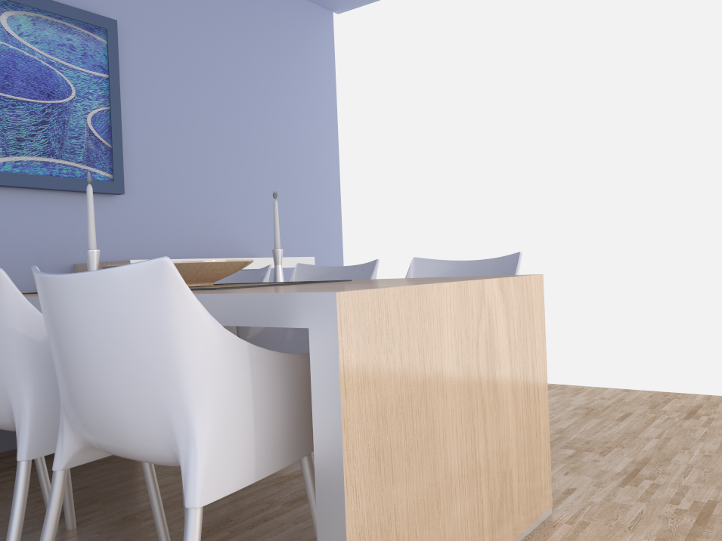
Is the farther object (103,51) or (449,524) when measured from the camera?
(103,51)

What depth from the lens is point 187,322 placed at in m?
1.14

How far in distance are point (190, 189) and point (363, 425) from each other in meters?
2.92

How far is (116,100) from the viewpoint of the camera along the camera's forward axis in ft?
11.3

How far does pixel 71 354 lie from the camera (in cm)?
123

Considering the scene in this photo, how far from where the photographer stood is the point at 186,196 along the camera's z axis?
3874mm

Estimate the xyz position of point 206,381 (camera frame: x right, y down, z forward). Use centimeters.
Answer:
(-27, 19, 116)

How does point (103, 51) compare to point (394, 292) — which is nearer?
point (394, 292)

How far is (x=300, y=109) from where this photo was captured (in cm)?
471

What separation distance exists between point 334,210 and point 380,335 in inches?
147

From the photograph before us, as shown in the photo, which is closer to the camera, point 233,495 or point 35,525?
point 35,525

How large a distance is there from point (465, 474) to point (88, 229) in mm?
1211

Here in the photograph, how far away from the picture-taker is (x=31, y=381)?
4.91 ft

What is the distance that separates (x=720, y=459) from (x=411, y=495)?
1.65 meters

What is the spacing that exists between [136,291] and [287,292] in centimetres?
30

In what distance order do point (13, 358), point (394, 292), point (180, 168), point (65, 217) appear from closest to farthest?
1. point (394, 292)
2. point (13, 358)
3. point (65, 217)
4. point (180, 168)

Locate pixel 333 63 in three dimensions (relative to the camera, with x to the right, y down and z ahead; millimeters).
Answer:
(-205, -1553, 5039)

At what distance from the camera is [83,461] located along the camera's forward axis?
4.65ft

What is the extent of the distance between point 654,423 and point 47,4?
3.42 metres

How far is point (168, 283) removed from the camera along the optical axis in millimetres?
1118

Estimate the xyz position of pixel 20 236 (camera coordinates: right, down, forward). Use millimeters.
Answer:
(-1579, -159, 3085)

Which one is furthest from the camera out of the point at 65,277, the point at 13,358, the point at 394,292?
the point at 13,358

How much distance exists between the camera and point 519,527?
1815mm
